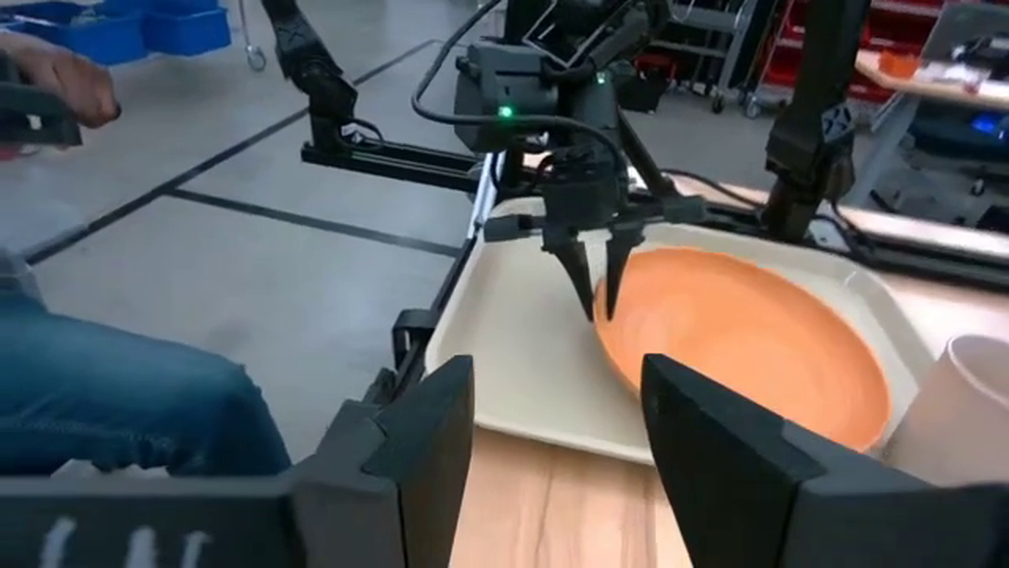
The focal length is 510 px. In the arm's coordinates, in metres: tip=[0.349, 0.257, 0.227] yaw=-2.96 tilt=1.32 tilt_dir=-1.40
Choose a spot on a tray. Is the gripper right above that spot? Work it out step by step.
Tray: pixel (555, 399)
Where the gripper would land: below the image
Error right in the image ≈ 0.034 m
Error up in the image ≈ 0.190 m
Image right, in the arm's axes = (cos(yaw), sin(yaw)) = (cos(-2.96), sin(-2.96)) = (-0.984, -0.181)
Image up, in the arm's axes = (-sin(yaw), cos(yaw)) = (0.181, -0.984)
Move = error right × image right + error up × image up = 0.034 × (-0.984, -0.181) + 0.190 × (0.181, -0.984) = (0.001, -0.193) m
Goal = tip + move = (0.349, 0.257) + (0.001, -0.193) = (0.350, 0.064) m
Distance to move = √(0.001² + (-0.193)²) = 0.193 m
Lined up (within 0.02 m)? 0.193 ≥ 0.02, so no
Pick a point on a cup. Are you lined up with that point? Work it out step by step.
Cup: pixel (948, 447)
Where the gripper would land: below the image
Error right in the image ≈ 0.285 m
Error up in the image ≈ 0.132 m
Image right, in the arm's axes = (cos(yaw), sin(yaw)) = (cos(-2.96), sin(-2.96)) = (-0.984, -0.181)
Image up, in the arm's axes = (-sin(yaw), cos(yaw)) = (0.181, -0.984)
Move = error right × image right + error up × image up = 0.285 × (-0.984, -0.181) + 0.132 × (0.181, -0.984) = (-0.257, -0.181) m
Goal = tip + move = (0.349, 0.257) + (-0.257, -0.181) = (0.092, 0.076) m
Distance to move = √((-0.257)² + (-0.181)²) = 0.314 m
Lined up (within 0.02 m)? 0.314 ≥ 0.02, so no
